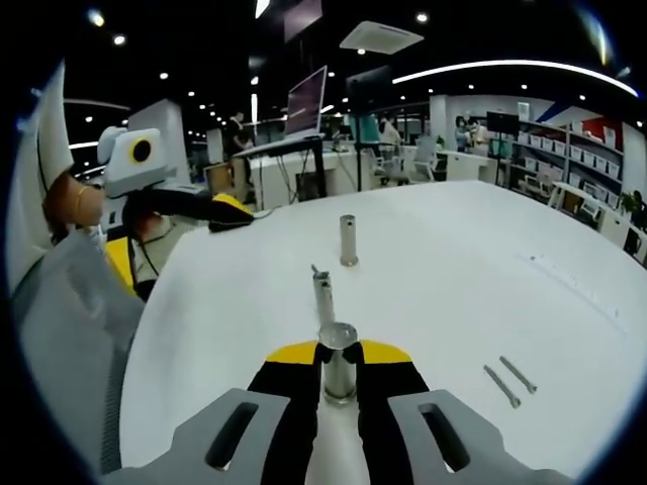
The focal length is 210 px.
Which is closer to the camera if you compare pixel <365, 275> and pixel <464, 210>?
pixel <365, 275>
Estimate, in the real 3D scene, the distance from pixel <434, 151> to pixel <464, 210>. [millimetres]
approximately 2264 millimetres
What's the distance from my viewpoint to pixel <187, 158>? [millimetres]
approximately 3908 millimetres
Of pixel <362, 335> and pixel <434, 151>, which sits deeper in the scene?
pixel <434, 151>
I want to know how far pixel <230, 252> is from the camera. [millimetres]
approximately 340 millimetres
